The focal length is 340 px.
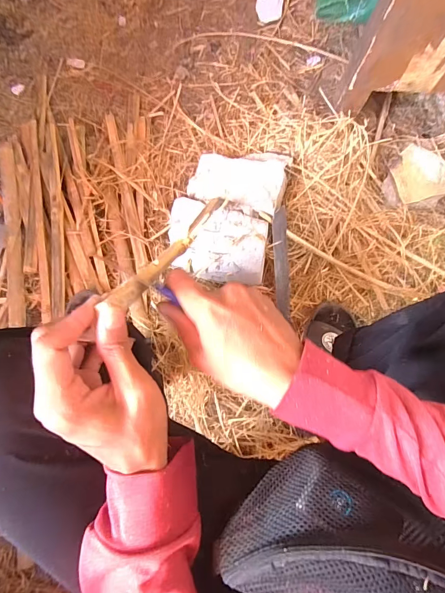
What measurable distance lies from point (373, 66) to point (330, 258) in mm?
350

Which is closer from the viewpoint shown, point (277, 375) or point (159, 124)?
point (277, 375)

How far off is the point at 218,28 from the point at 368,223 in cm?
66.0

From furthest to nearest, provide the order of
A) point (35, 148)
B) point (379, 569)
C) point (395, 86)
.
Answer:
point (35, 148)
point (395, 86)
point (379, 569)

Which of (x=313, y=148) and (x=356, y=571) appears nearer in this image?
(x=356, y=571)

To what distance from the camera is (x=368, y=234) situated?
0.718 meters

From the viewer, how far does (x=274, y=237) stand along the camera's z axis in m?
0.682

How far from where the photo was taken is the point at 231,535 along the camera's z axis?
0.288 meters

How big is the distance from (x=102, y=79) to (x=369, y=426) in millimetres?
997

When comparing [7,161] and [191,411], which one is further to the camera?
[7,161]

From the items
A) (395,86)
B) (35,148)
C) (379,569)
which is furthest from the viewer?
(35,148)

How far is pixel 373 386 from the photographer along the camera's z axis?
24.5 centimetres

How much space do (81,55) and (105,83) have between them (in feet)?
0.380

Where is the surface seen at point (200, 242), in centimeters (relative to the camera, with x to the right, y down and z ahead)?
(-4.2, -10.5, 66.8)

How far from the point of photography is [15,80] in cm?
88.8

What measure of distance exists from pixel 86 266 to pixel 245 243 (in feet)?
1.166

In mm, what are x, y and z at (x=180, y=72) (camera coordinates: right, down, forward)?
(-106, -565, 863)

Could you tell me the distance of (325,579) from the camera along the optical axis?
0.796 feet

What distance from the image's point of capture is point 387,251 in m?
0.695

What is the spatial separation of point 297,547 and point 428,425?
0.430 feet

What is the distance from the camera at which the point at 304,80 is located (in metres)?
0.850

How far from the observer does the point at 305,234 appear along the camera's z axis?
73.3 cm

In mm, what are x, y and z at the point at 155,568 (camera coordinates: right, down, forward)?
(-47, 191, 236)
